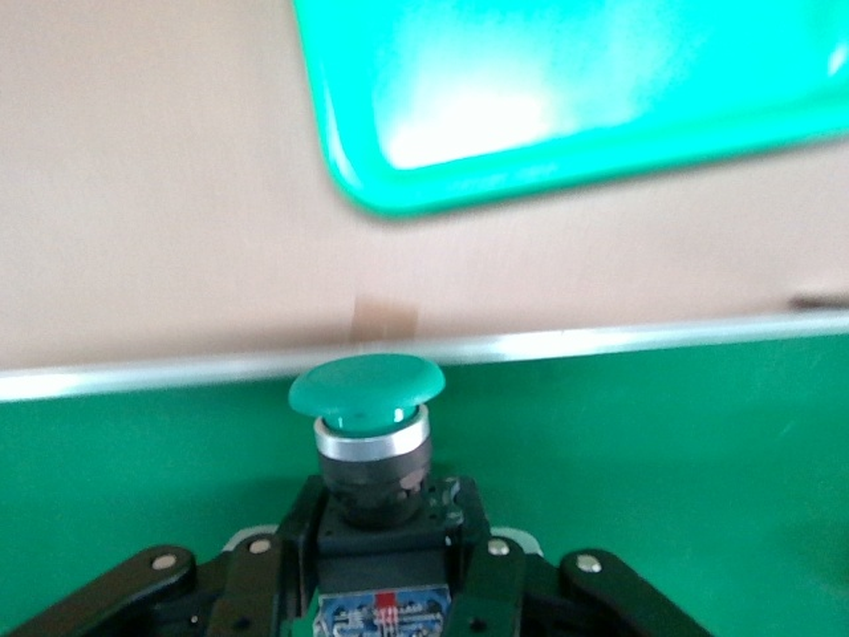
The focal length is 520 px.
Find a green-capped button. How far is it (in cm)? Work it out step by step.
Position in the image: (366, 394)
Edges: (289, 396), (434, 396)
Size in the image = 434 - 289 = 145 px
True size ≈ 3.6 cm
Depth = focal length × true size / size in the image = 520 × 3.6 / 145 = 12.9 cm
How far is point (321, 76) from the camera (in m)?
0.197
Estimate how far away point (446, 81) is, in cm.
22.1
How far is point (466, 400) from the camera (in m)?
0.167
